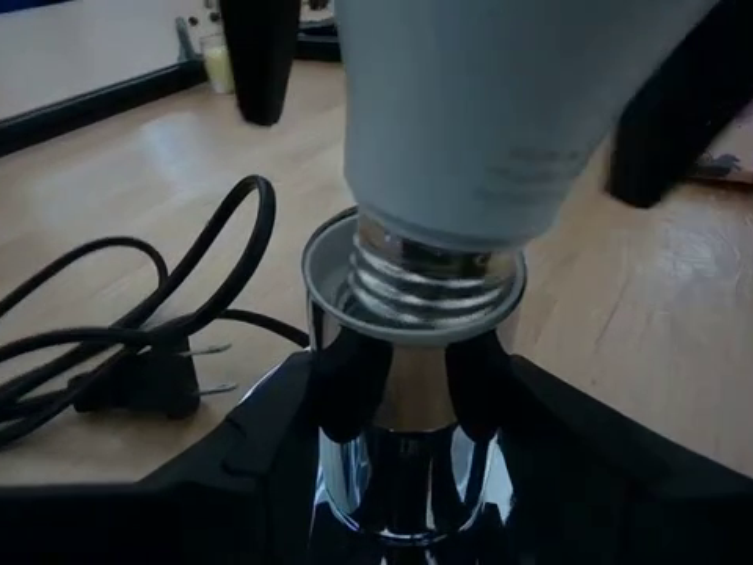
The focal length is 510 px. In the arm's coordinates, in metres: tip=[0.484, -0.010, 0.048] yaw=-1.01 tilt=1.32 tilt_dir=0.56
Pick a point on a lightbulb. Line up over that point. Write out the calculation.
Lightbulb: pixel (485, 110)
Spot straight below the gripper: (400, 514)
Gap right in the picture ~ 0.005 m
Gap up in the picture ~ -0.018 m, after correcting for the viewing angle (in raw pixels, the point is above the landing spot)
Picture right, in the arm's axes = (cos(yaw), sin(yaw)) = (cos(-1.01), sin(-1.01)) = (0.532, -0.847)
Picture up, in the arm's axes = (-sin(yaw), cos(yaw)) = (0.847, 0.532)
Move = gap right * picture right + gap up * picture up = 0.005 * (0.532, -0.847) + (-0.018) * (0.847, 0.532) = (-0.013, -0.014) m
New position = tip + move = (0.484, -0.010) + (-0.013, -0.014) = (0.471, -0.024) m
Distance to move = sqrt((-0.013)**2 + (-0.014)**2) = 0.019 m
Lined up before moving (within 0.02 m)? 0.019 < 0.02, so yes
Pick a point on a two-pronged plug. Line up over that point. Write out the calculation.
Two-pronged plug: pixel (157, 382)
Spot straight below the gripper: (400, 514)
Gap right in the picture ~ -0.075 m
Gap up in the picture ~ 0.038 m
Picture right, in the arm's axes = (cos(yaw), sin(yaw)) = (cos(-1.01), sin(-1.01)) = (0.532, -0.847)
Picture up, in the arm's axes = (-sin(yaw), cos(yaw)) = (0.847, 0.532)
Move = gap right * picture right + gap up * picture up = -0.075 * (0.532, -0.847) + 0.038 * (0.847, 0.532) = (-0.008, 0.084) m
New position = tip + move = (0.484, -0.010) + (-0.008, 0.084) = (0.476, 0.074) m
Distance to move = sqrt((-0.008)**2 + 0.084**2) = 0.084 m
Lined up before moving (within 0.02 m)? 0.084 >= 0.02, so no
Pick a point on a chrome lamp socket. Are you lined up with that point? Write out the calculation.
Chrome lamp socket: pixel (399, 473)
Spot straight below the gripper: (400, 514)
Gap right in the picture ~ -0.003 m
Gap up in the picture ~ -0.016 m, after correcting for the viewing angle (in raw pixels, the point is above the landing spot)
Picture right, in the arm's axes = (cos(yaw), sin(yaw)) = (cos(-1.01), sin(-1.01)) = (0.532, -0.847)
Picture up, in the arm's axes = (-sin(yaw), cos(yaw)) = (0.847, 0.532)
Move = gap right * picture right + gap up * picture up = -0.003 * (0.532, -0.847) + (-0.016) * (0.847, 0.532) = (-0.015, -0.006) m
New position = tip + move = (0.484, -0.010) + (-0.015, -0.006) = (0.469, -0.016) m
Distance to move = sqrt((-0.015)**2 + (-0.006)**2) = 0.016 m
Lined up (within 0.02 m)? 0.016 < 0.02, so yes
